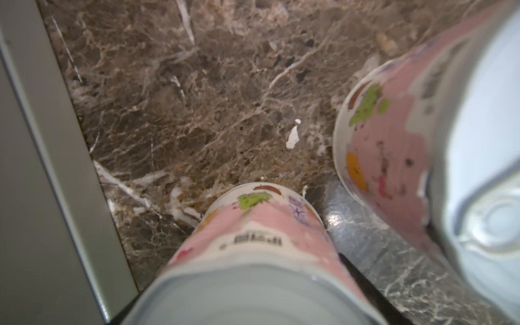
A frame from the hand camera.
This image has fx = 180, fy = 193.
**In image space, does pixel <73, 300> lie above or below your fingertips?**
below

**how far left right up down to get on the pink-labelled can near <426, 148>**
right 0.036 meters / up 0.072 meters

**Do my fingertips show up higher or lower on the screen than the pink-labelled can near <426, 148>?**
lower

